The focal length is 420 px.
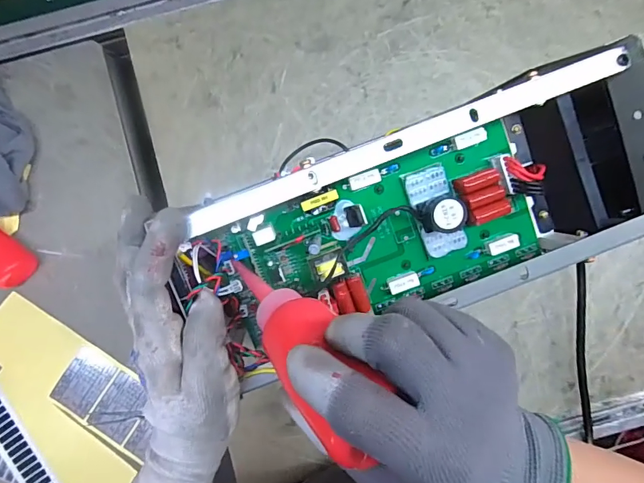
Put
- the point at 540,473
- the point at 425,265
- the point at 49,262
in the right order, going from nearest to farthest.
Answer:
1. the point at 540,473
2. the point at 425,265
3. the point at 49,262

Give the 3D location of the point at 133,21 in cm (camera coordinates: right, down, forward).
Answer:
(-24.5, -28.5, 53.5)

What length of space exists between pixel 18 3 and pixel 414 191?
0.587m

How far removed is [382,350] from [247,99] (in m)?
0.443

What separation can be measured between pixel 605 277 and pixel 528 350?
131mm

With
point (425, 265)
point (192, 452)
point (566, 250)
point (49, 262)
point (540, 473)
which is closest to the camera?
point (540, 473)

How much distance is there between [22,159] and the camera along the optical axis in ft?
1.628

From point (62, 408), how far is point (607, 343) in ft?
2.174

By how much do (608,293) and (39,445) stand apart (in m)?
0.708

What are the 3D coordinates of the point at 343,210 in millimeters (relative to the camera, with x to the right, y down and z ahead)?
(15, -23, 306)

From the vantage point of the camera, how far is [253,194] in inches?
10.65

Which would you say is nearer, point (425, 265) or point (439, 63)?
point (425, 265)

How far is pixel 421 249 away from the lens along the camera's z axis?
1.039ft

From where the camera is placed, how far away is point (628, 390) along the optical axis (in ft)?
1.700

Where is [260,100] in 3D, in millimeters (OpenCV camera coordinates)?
(-77, -177, 523)

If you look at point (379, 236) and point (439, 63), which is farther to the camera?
point (439, 63)

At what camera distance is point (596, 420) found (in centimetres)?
51.7

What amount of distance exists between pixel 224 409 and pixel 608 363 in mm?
491

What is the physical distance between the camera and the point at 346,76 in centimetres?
53.0

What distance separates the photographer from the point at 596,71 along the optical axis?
0.891 feet

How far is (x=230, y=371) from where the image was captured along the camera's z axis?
25.1cm

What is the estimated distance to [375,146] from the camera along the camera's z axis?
26.7 cm
